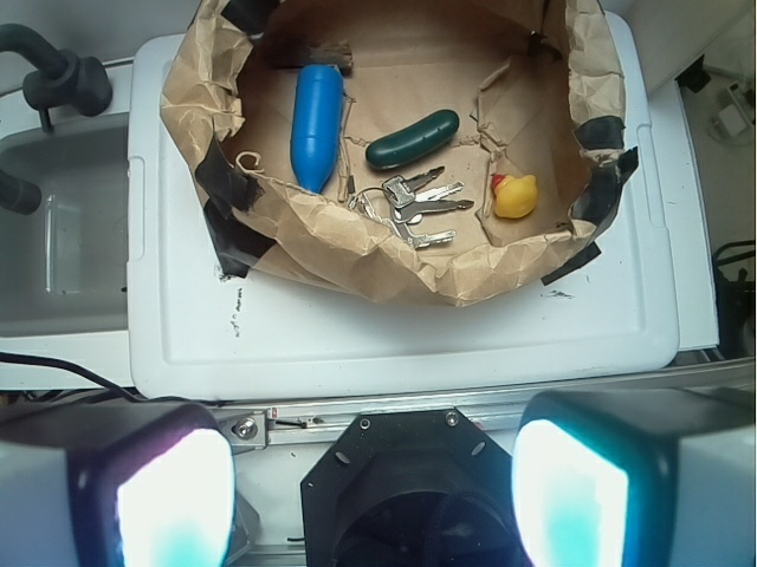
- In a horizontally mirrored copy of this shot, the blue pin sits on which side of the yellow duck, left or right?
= right
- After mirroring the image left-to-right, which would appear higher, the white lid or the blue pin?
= the blue pin
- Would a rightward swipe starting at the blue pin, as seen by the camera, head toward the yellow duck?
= yes
